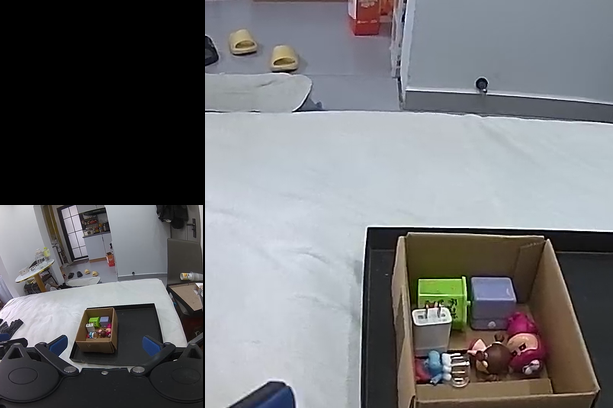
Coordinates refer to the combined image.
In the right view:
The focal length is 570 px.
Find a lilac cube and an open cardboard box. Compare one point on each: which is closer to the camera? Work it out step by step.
Lilac cube: pixel (493, 297), depth ≈ 55.3 cm
Open cardboard box: pixel (576, 346), depth ≈ 48.2 cm
Compare the depths: 48.2 < 55.3
Answer: open cardboard box
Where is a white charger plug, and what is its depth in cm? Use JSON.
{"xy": [432, 330], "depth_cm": 51.2}
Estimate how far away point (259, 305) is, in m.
0.565
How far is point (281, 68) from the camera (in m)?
1.946
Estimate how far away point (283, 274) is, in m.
0.604
